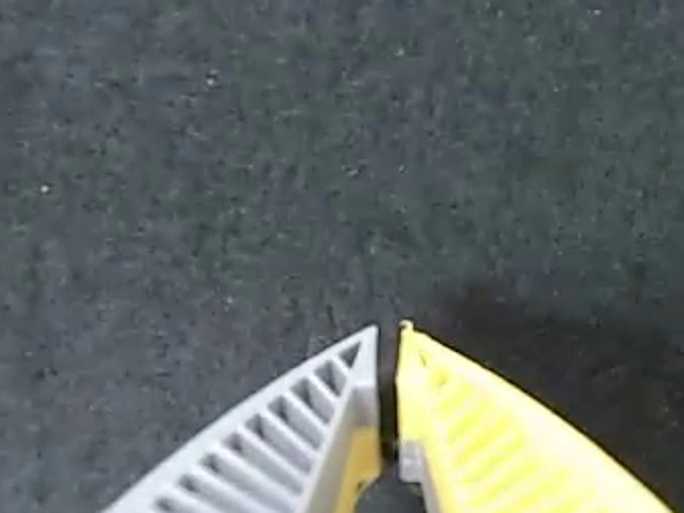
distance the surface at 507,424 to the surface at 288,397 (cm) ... 2.6
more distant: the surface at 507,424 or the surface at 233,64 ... surface at 233,64
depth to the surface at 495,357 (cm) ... 13.5
